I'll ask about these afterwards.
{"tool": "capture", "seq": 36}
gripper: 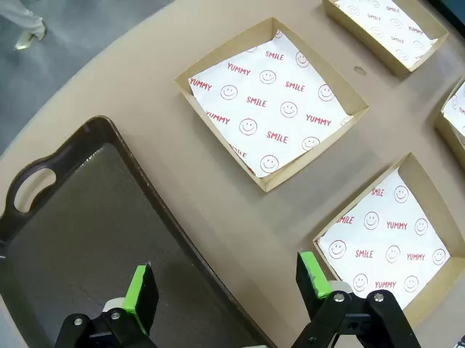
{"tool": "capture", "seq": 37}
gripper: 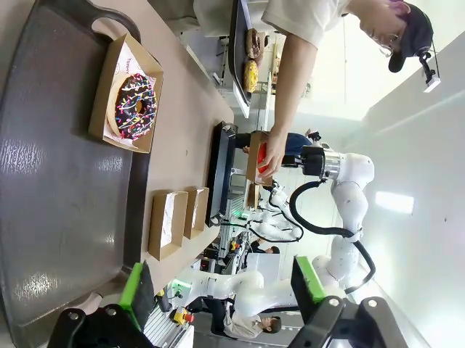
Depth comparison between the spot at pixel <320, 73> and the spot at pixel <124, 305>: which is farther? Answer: the spot at pixel <320, 73>
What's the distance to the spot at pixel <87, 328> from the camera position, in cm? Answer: 8cm
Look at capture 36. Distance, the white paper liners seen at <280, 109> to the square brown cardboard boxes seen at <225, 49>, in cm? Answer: 9cm
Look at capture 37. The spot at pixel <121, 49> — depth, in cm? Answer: 28cm
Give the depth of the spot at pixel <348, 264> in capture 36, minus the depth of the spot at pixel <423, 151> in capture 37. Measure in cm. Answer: -209cm
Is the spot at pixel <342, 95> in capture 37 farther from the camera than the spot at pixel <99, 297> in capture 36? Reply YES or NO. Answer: YES
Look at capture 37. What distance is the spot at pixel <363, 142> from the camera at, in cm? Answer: 422cm
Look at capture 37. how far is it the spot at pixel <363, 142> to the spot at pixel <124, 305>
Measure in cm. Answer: 485cm
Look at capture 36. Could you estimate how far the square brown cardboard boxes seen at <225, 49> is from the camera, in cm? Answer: 26cm
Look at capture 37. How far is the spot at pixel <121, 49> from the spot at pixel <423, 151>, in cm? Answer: 305cm
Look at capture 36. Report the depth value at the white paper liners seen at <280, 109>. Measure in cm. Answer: 26cm
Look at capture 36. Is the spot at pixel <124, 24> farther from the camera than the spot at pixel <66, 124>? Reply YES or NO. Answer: YES
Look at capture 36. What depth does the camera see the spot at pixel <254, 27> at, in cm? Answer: 25cm
